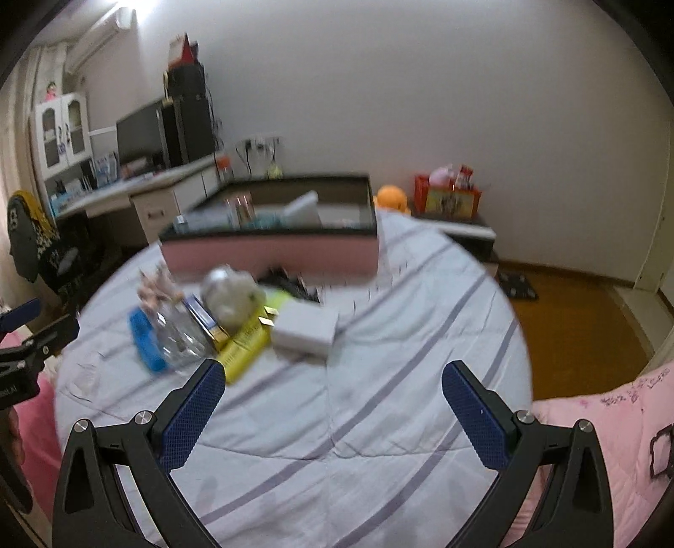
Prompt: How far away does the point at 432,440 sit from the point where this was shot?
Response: 5.5 in

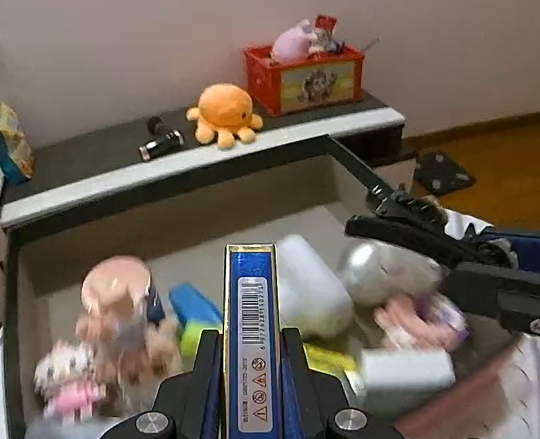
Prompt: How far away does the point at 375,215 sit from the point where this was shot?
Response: 5.6 in

